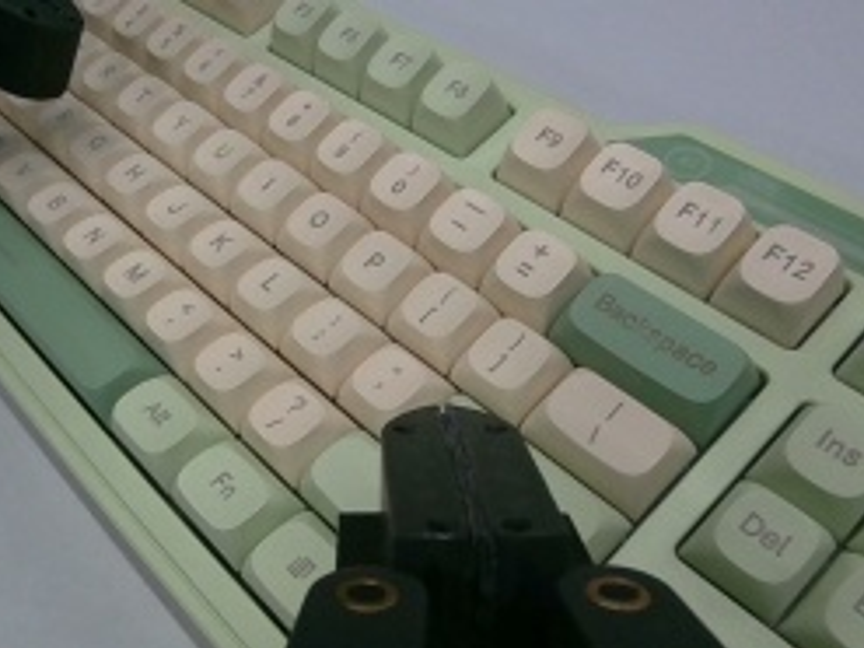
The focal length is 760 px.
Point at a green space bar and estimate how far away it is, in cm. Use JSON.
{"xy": [103, 359], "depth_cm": 16.7}
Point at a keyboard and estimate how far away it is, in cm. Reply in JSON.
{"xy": [302, 236], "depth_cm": 17.4}
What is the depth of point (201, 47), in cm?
21.3
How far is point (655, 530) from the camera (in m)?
0.13
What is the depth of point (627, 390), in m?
0.14
